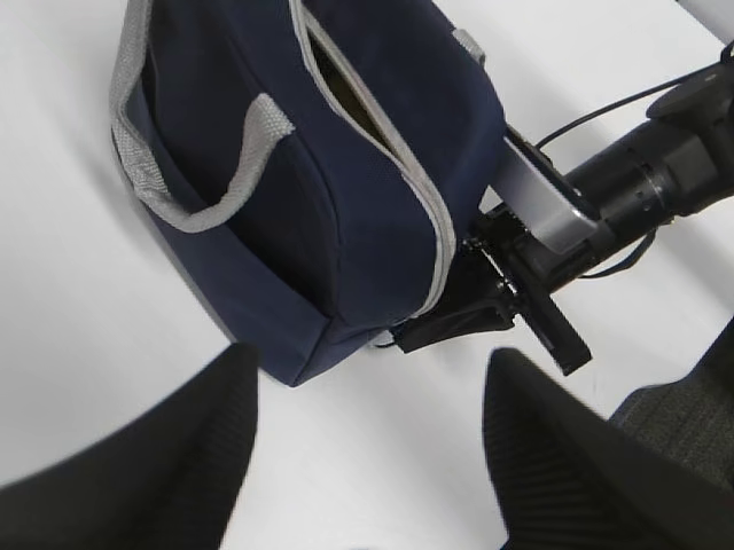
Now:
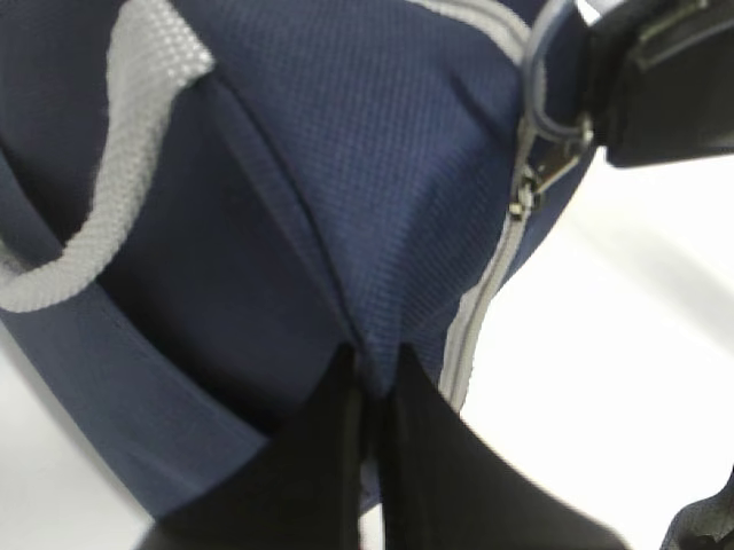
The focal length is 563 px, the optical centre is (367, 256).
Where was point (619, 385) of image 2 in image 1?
[594, 302]
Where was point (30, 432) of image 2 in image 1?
[182, 291]
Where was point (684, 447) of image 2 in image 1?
[641, 351]
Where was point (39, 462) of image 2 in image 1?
[187, 308]
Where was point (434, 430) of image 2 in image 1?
on the gripper
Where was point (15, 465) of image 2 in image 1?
[174, 309]
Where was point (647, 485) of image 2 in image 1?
[600, 373]
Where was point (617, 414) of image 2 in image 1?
[587, 322]
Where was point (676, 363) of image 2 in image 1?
[652, 290]
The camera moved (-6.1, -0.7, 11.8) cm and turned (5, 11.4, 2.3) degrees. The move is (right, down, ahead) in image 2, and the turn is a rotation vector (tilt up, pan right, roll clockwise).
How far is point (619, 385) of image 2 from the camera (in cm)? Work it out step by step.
In image 1: (594, 302)
Lens distortion: small
Without the rotation = (594, 302) rotated by (-5, -11.4, -2.3) degrees = (476, 341)
Disparity in x = 476 - 619 = -143 px
Pixels from centre = 476 - 367 = 109 px
Depth = (focal length * move right - pixels from centre * move ahead) / disparity = (563 * (-6.1) - 109 * 11.8) / (-143) = (-3434.3 - 1286.2) / (-143) = -4720.5 / (-143) = 33.0 cm
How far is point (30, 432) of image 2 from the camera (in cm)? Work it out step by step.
In image 1: (182, 291)
Lens distortion: small
Without the rotation = (182, 291) rotated by (-5, -11.4, -2.3) degrees = (47, 357)
Disparity in y = 357 - 432 = -75 px
Pixels from centre = 357 - 256 = 101 px
Depth = (focal length * move down - pixels from centre * move ahead) / disparity = (563 * (-0.7) - 101 * 11.8) / (-75) = (-394.1 - 1191.8) / (-75) = -1585.9 / (-75) = 21.1 cm
